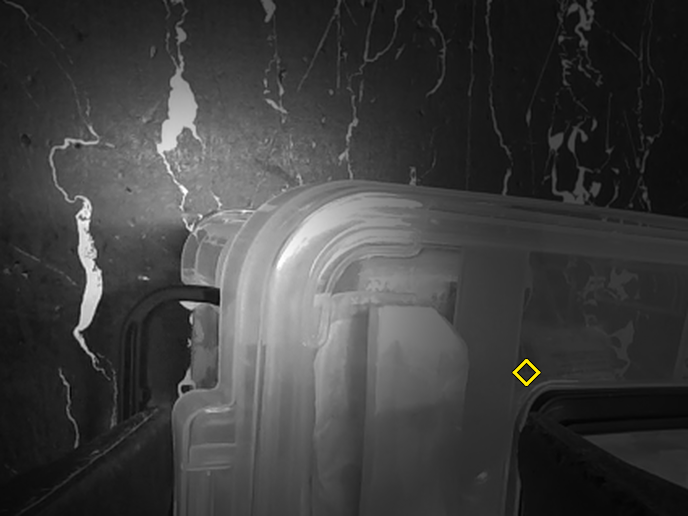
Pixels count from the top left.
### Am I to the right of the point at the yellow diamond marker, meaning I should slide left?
no

